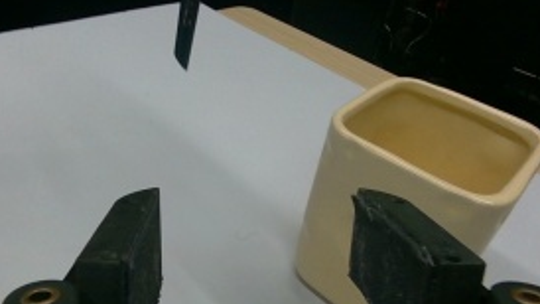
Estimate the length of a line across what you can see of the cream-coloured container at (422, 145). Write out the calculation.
Physical size ≈ 7.8 cm
Edge pixels: (326, 145), (484, 250)
Size in the image = √((484 - 326)² + (250 - 145)²) = 190 px
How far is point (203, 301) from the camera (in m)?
0.25
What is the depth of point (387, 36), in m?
1.67
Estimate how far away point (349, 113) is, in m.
0.20
